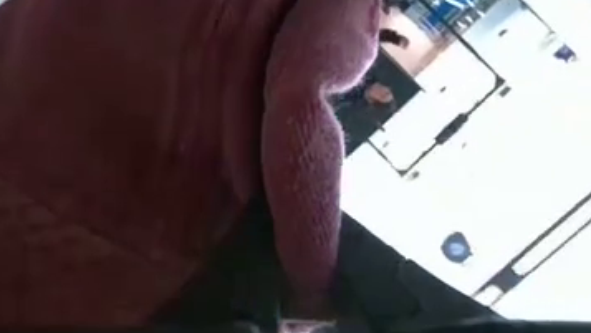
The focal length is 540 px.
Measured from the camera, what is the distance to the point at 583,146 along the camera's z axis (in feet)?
12.575

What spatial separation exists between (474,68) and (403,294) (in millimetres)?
3877

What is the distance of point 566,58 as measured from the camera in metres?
3.794

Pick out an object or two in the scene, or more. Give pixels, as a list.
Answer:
- hat (118, 120)

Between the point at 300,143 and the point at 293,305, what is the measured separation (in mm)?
27

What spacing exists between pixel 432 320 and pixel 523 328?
23 millimetres

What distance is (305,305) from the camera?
0.299 feet

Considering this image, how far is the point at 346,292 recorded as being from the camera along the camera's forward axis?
0.072 metres

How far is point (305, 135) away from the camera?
0.299ft

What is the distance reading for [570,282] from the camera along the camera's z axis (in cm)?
268.2

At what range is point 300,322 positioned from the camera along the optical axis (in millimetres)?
90

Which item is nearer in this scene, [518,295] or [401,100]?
[518,295]

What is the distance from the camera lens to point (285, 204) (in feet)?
0.296

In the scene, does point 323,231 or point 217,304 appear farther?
point 323,231

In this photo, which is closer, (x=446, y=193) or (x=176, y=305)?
(x=176, y=305)

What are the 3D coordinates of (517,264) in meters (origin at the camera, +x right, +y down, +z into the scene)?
(1.042, 0.455, 2.697)

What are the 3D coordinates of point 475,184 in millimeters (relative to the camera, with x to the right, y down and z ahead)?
(1220, 114, 3821)

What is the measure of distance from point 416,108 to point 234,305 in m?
3.789
